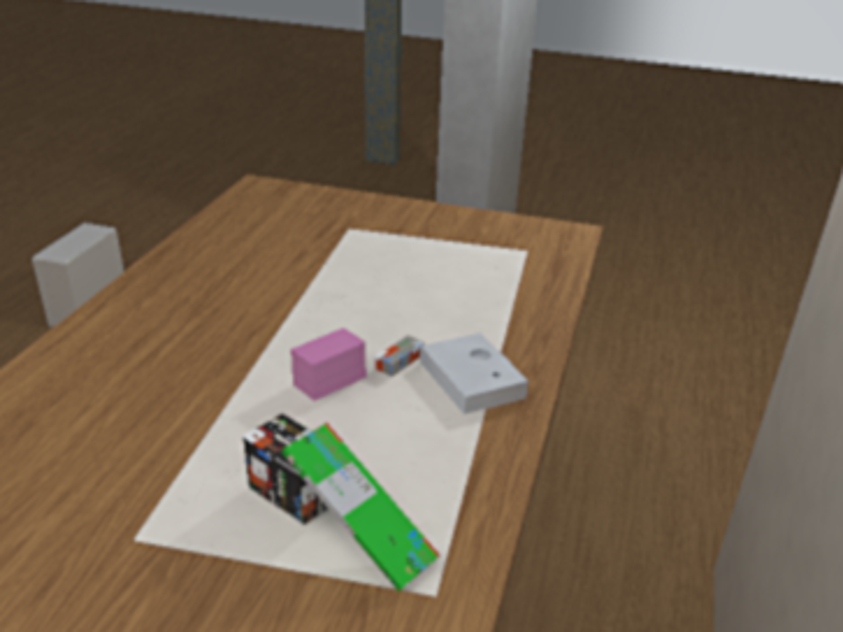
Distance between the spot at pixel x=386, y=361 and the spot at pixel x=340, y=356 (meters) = 0.06
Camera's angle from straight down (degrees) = 60
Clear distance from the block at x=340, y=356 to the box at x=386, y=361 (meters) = 0.02
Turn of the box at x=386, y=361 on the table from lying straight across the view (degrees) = 53
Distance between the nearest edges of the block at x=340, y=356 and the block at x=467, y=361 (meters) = 0.07
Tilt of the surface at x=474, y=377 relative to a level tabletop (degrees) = 0
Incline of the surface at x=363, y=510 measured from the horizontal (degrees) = 28
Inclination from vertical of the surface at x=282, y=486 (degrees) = 0
